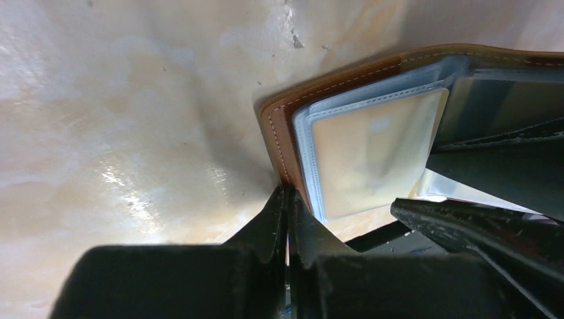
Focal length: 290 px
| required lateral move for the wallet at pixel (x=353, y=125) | Right. |
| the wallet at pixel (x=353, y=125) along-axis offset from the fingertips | 0.6 cm. |
